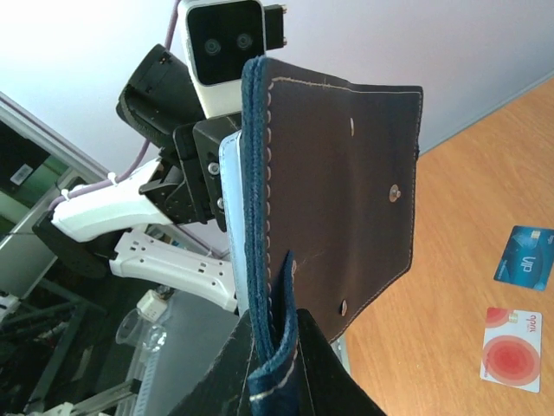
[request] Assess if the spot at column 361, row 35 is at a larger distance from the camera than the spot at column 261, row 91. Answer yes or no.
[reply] yes
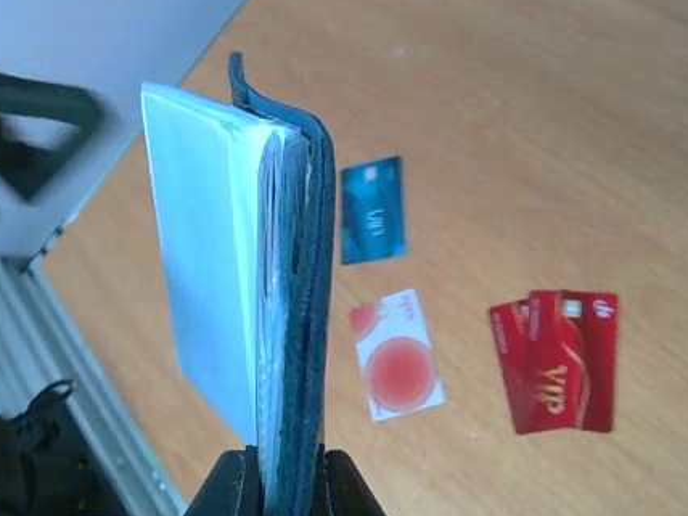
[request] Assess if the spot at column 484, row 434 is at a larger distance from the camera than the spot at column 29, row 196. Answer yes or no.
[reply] yes
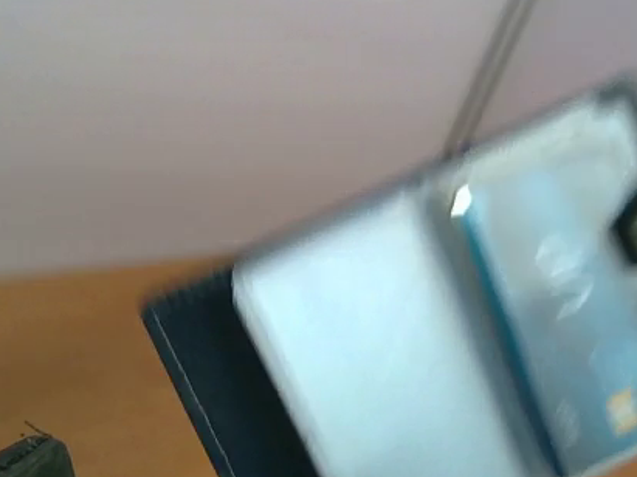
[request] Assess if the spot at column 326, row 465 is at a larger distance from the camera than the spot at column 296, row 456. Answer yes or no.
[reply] no
